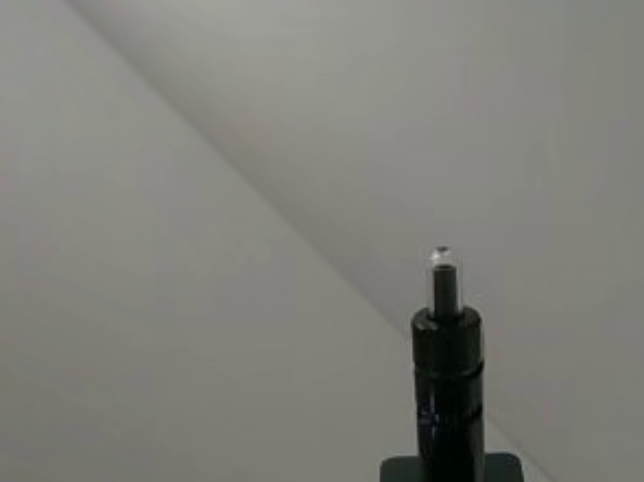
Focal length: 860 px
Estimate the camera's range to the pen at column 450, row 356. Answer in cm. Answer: Around 15 centimetres.
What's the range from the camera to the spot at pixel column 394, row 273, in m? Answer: Around 0.81 metres.
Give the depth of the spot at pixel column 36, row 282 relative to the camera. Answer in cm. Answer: Around 87 centimetres.
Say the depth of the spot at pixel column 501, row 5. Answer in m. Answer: Around 0.40 metres.
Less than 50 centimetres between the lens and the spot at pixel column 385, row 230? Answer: No.
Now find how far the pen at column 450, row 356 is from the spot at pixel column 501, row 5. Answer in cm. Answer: Around 29 centimetres.
